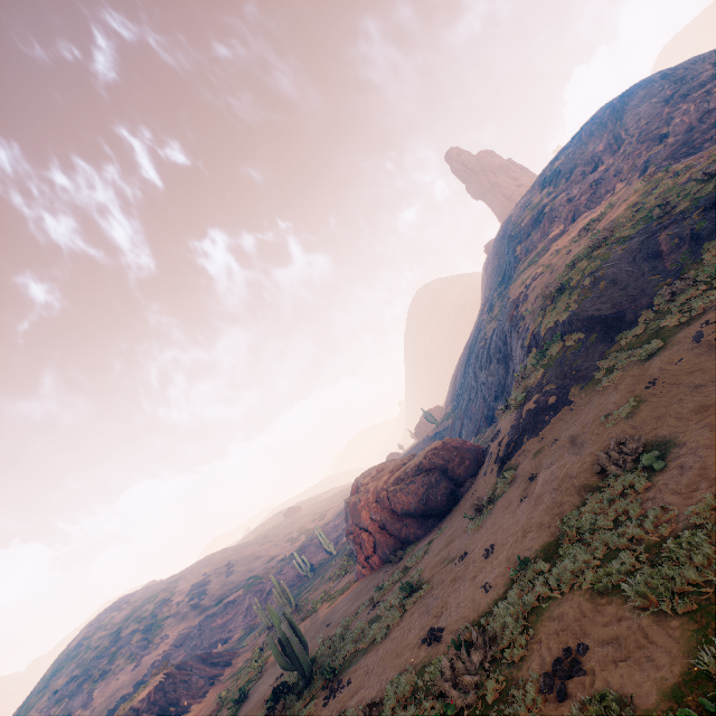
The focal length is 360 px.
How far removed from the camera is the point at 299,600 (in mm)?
37281

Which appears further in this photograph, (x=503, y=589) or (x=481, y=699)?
(x=503, y=589)

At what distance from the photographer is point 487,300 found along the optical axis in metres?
64.1

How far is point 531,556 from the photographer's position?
9039 mm

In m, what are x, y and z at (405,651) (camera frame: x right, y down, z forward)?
(1.27, 7.84, 9.56)

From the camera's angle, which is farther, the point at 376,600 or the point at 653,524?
the point at 376,600

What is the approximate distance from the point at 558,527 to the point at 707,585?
469cm

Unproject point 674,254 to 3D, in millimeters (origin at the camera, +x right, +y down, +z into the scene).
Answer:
(14732, -4824, 16688)

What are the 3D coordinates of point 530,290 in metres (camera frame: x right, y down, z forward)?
(15.16, -5.93, 31.39)

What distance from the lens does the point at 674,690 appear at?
13.3 ft

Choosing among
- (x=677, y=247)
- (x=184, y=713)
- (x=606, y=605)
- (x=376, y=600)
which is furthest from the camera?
(x=184, y=713)

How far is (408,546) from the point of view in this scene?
20.4m

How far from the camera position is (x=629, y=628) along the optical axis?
17.1ft

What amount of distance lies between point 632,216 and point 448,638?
25831 millimetres

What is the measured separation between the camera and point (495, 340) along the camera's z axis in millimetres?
40938

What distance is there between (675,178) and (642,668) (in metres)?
29.6

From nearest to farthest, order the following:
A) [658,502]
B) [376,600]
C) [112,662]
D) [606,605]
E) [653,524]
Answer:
1. [606,605]
2. [653,524]
3. [658,502]
4. [376,600]
5. [112,662]

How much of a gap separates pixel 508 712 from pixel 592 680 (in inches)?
56.2

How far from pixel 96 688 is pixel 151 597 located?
1738 cm

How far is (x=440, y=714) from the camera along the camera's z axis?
6566 mm

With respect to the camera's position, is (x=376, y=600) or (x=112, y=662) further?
(x=112, y=662)

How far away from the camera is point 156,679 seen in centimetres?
2780

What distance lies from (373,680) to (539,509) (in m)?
6.68
